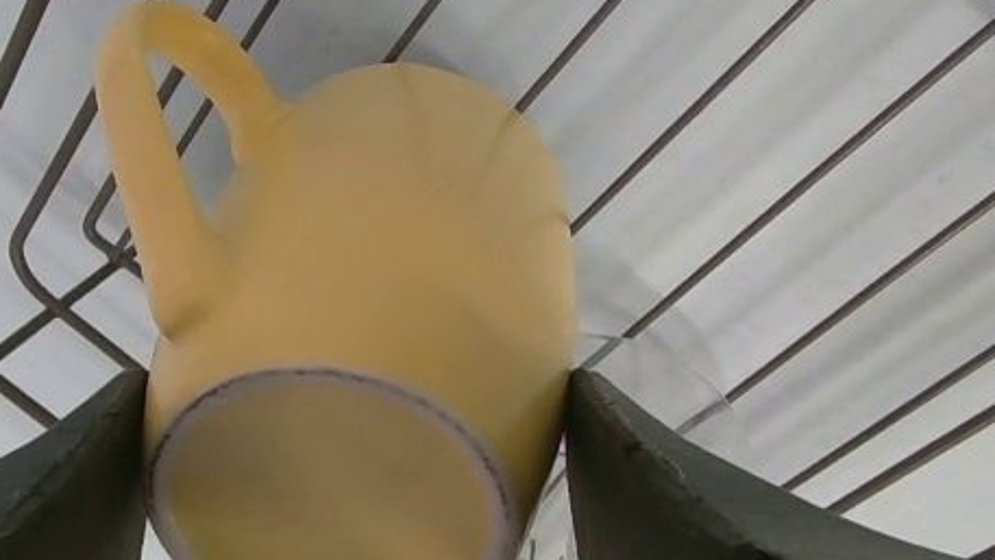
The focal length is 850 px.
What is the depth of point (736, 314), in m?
0.23
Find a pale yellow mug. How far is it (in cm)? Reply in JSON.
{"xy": [369, 286], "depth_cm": 12.2}
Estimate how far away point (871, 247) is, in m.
0.21
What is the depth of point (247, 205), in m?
0.14
